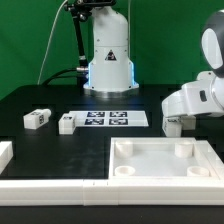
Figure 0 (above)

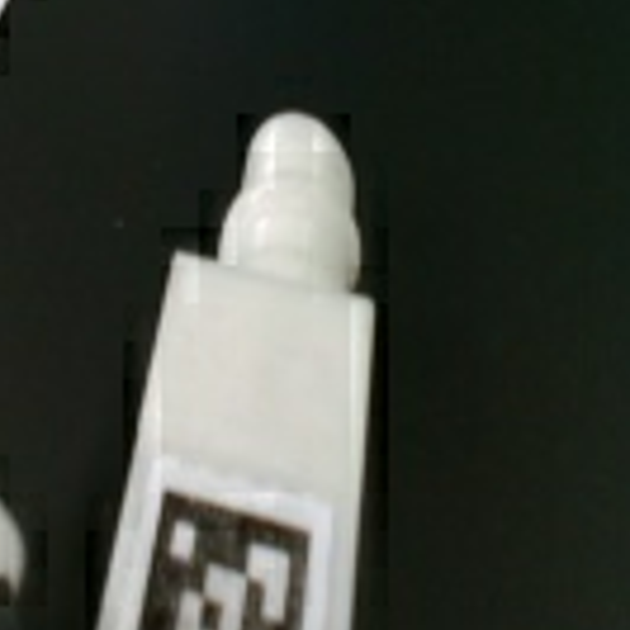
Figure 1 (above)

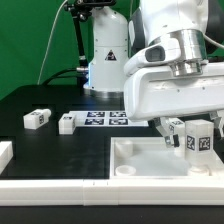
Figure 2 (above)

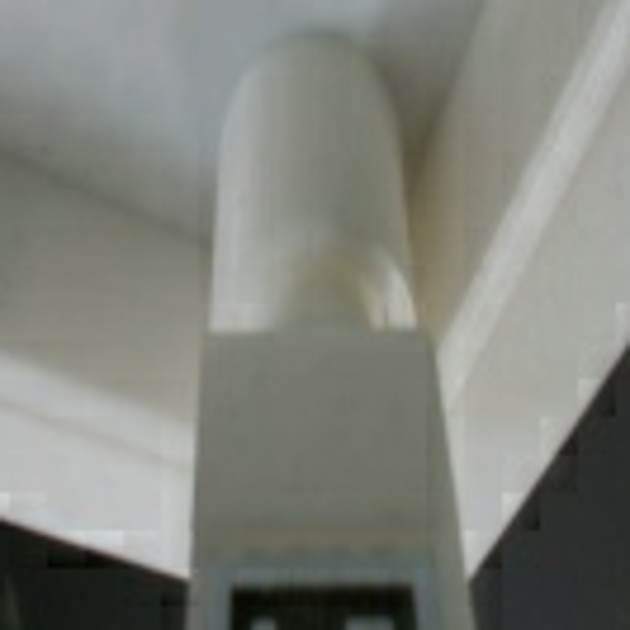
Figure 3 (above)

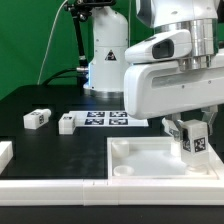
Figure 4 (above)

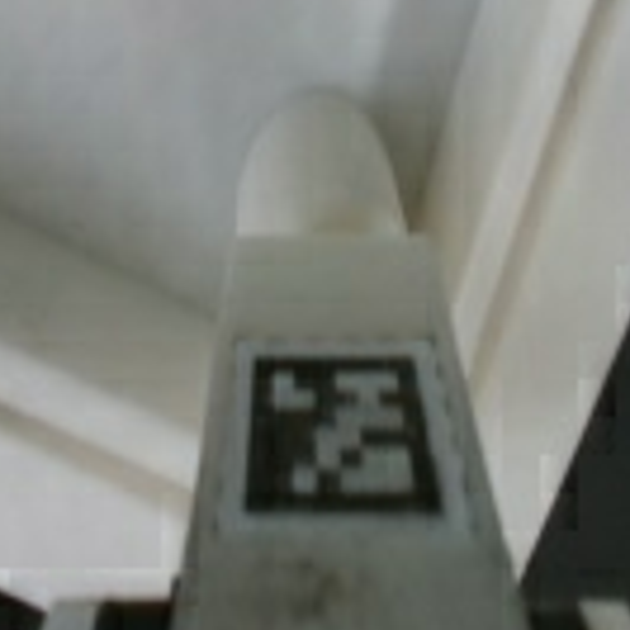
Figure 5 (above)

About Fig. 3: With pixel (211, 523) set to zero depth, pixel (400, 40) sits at 3.8 cm.
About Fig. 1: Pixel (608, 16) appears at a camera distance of 18.1 cm.
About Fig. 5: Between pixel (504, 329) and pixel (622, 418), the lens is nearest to pixel (504, 329).
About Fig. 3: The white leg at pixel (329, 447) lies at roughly 9.1 cm from the camera.
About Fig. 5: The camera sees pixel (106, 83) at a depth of 13.6 cm.
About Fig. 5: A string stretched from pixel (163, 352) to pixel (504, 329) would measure 6.2 cm.
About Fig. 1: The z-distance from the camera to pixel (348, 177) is 13.4 cm.
